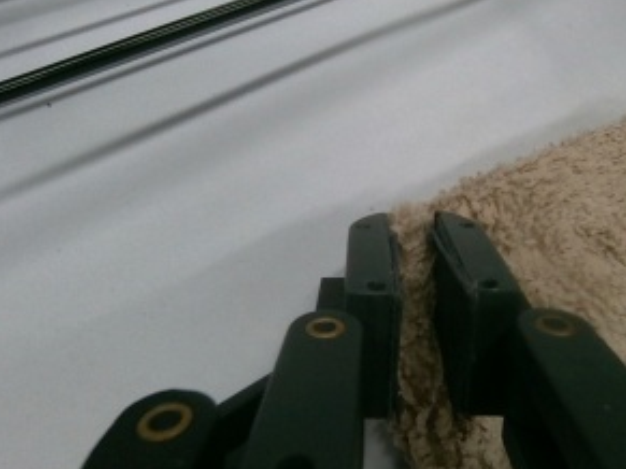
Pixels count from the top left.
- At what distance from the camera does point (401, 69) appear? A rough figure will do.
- I'd say 14 cm.
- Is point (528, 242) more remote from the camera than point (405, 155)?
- no
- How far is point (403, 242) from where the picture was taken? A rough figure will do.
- Its depth is about 10 cm.
